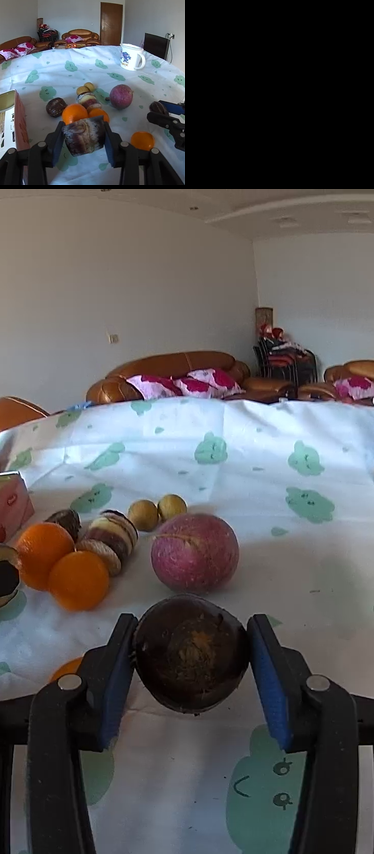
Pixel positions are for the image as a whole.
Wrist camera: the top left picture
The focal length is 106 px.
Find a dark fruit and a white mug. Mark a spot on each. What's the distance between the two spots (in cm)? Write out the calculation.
Dark fruit: at (56, 107), depth ~ 18.6 cm
White mug: at (131, 59), depth ~ 35.3 cm
Gap in the image plane ~ 28.4 cm
Depth gap = 35.3 - 18.6 = 16.7 cm
Straight-line distance = sqrt(gap in the image plane**2 + depth gap**2) = sqrt(28.4**2 + 16.7**2) = 32.9 cm
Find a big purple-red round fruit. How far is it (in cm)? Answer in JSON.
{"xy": [121, 97], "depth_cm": 18.5}
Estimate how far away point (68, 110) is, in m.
0.153
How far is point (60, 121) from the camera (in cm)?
11.2
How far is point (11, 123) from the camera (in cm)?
17.1
